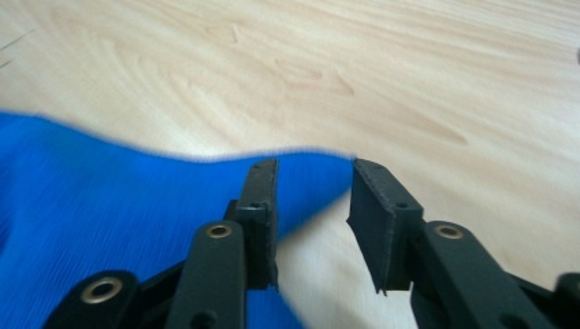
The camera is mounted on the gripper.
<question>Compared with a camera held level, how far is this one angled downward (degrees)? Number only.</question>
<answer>61</answer>
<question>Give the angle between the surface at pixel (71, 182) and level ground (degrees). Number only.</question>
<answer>6</answer>
